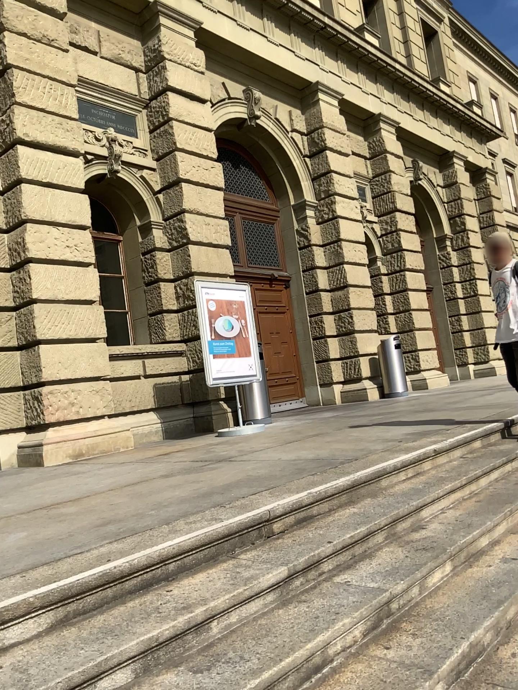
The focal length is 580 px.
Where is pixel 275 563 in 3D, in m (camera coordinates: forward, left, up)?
(2.43, -0.07, -0.95)

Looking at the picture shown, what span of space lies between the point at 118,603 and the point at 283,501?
1.21 metres

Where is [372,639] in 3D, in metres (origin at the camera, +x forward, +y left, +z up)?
(2.16, -0.43, -1.13)

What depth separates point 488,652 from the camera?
2146 millimetres

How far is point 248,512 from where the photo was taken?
283 cm

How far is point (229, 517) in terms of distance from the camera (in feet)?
8.90

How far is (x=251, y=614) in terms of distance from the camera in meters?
2.16

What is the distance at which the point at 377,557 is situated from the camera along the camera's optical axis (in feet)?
8.77

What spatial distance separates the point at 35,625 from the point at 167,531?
27.8 inches

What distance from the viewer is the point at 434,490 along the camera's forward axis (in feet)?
11.4

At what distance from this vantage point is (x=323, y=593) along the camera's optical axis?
2.34 m

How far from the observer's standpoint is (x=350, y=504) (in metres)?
3.21

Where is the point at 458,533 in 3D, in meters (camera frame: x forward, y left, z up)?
(2.94, -1.03, -1.00)

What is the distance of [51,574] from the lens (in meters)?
2.04
